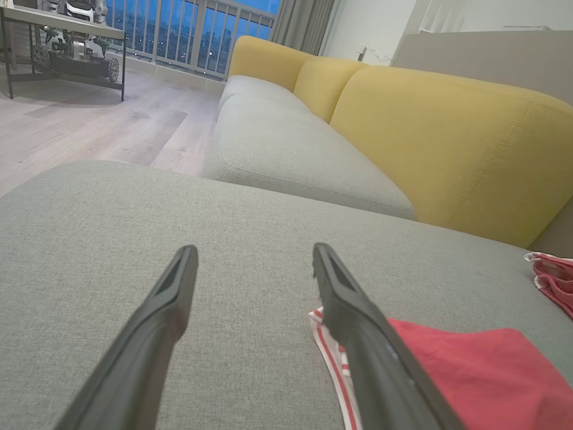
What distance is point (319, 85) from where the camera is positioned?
1.880 m

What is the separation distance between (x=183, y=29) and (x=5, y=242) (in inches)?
146.61

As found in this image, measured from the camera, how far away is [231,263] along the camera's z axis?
29.9 centimetres

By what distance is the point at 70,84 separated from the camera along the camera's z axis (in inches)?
75.69

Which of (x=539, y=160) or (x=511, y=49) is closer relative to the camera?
(x=539, y=160)

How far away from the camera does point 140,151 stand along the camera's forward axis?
1.332 meters

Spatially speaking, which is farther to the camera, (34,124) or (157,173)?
(34,124)

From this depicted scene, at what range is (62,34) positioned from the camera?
206.5cm

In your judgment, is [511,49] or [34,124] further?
[34,124]

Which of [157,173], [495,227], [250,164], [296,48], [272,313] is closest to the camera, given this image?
[272,313]

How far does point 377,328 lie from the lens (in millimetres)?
74

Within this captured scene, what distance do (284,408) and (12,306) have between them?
214 millimetres

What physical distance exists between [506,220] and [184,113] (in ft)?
6.612

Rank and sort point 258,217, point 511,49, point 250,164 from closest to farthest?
point 258,217, point 250,164, point 511,49

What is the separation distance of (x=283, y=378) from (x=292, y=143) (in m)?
0.726

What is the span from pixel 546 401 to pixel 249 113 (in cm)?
103.0

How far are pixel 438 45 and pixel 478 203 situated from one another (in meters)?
1.093

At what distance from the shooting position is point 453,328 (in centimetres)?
32.4

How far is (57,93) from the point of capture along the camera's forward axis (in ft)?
5.532

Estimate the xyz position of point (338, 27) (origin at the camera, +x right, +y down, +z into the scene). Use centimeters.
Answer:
(50.9, -183.3, 284.4)

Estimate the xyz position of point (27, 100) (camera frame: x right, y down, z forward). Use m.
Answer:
(-1.469, -0.657, 1.450)

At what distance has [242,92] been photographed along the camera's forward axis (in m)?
1.549

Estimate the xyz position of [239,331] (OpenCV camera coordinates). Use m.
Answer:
(-0.038, 0.095, 0.237)
